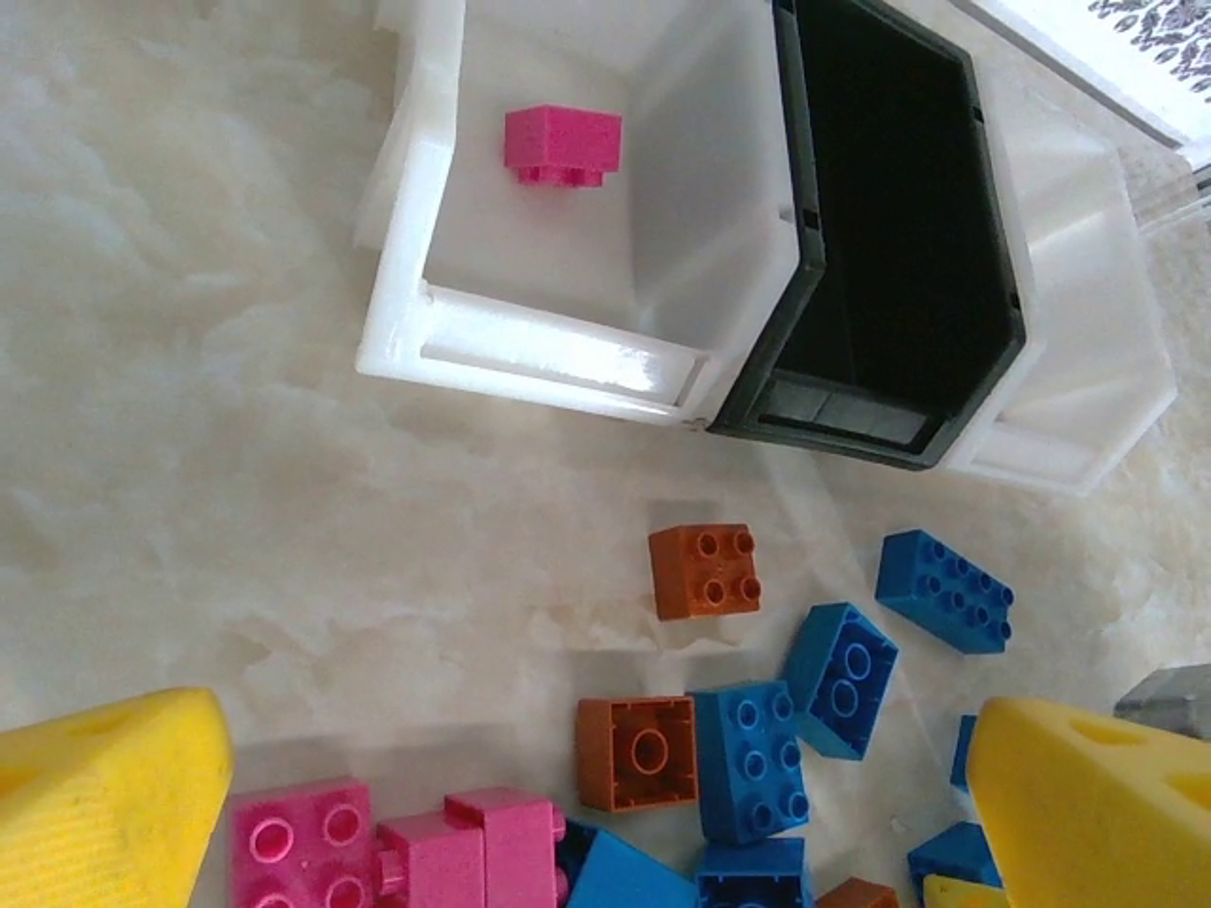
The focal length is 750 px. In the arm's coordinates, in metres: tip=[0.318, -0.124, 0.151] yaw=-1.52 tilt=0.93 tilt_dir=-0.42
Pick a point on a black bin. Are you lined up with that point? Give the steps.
Black bin: pixel (890, 246)
Going straight down, the gripper lands at: (336, 723)
Offset right in the image ≈ 0.213 m
Offset up in the image ≈ 0.208 m
Image right, in the arm's axes = (cos(yaw), sin(yaw)) = (cos(-1.52), sin(-1.52)) = (0.051, -0.999)
Image up, in the arm's axes = (-sin(yaw), cos(yaw)) = (0.999, 0.051)
Move = offset right × image right + offset up × image up = 0.213 × (0.051, -0.999) + 0.208 × (0.999, 0.051) = (0.219, -0.202) m
Target = tip + move = (0.318, -0.124) + (0.219, -0.202) = (0.537, -0.326) m
Distance to move = √(0.219² + (-0.202)²) = 0.298 m
Lined up (within 0.02 m)? 0.298 ≥ 0.02, so no
